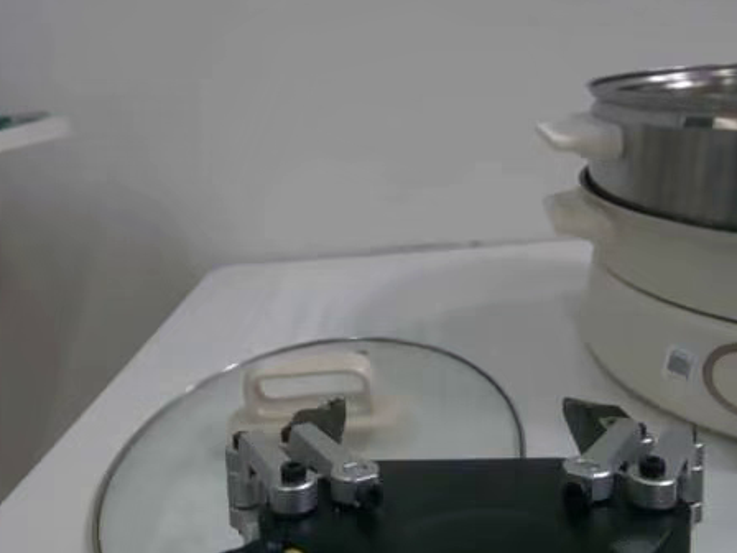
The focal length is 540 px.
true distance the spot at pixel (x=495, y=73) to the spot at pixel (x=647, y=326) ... 39.5 centimeters
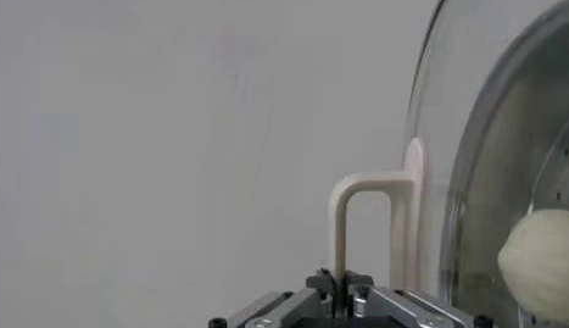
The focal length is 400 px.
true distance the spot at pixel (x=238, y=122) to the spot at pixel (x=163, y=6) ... 17.6 centimeters
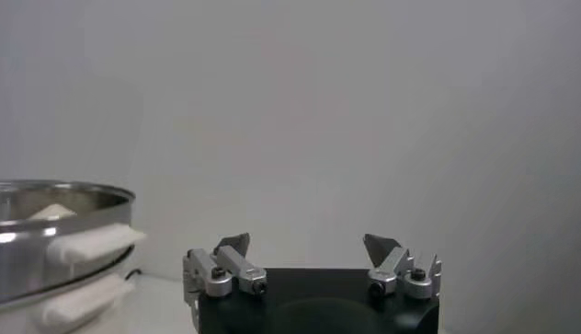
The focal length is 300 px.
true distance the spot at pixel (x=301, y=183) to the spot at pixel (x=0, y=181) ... 49.5 centimeters
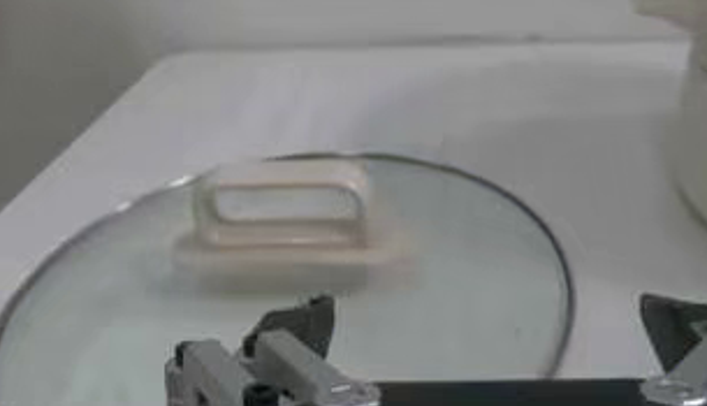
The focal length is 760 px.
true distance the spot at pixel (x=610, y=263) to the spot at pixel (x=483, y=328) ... 8.7 centimeters
